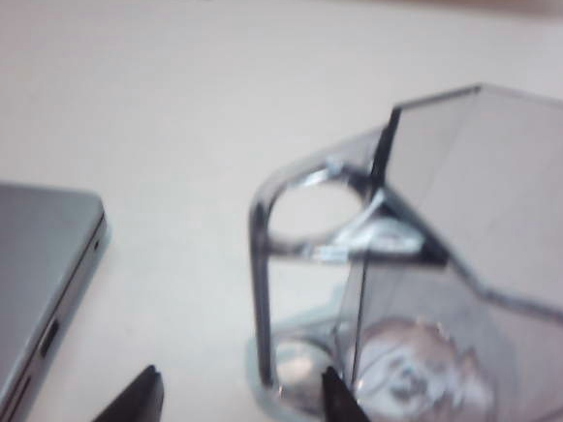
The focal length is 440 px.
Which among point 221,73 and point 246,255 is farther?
point 221,73

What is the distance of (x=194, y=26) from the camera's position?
0.386 metres

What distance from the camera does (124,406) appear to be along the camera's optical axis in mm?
82

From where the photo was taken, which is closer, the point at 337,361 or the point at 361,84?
the point at 337,361

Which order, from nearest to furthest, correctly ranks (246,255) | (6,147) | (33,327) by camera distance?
(33,327) < (246,255) < (6,147)

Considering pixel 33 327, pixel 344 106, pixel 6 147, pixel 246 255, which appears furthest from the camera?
pixel 344 106

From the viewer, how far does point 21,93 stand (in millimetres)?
291

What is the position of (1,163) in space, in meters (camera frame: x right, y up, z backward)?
(-0.153, 0.026, -0.243)

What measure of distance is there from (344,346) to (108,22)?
1.113ft

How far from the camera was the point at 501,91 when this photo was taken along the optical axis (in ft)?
1.130

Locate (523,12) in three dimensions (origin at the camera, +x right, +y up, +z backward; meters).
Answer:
(0.263, 0.216, -0.478)

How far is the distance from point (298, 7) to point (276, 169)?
0.253 meters

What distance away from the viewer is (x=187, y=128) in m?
0.279

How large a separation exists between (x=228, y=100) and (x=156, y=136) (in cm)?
6.2

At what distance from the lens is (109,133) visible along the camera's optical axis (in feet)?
0.881

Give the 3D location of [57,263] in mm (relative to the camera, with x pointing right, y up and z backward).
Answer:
(-88, -21, -176)

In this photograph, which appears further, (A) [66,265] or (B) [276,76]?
(B) [276,76]

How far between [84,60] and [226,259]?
21.8cm

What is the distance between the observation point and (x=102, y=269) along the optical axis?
19.8 centimetres

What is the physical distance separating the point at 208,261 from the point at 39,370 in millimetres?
78

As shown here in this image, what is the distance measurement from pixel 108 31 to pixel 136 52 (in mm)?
44

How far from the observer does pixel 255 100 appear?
0.309 meters

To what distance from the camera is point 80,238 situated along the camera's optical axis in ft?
0.609
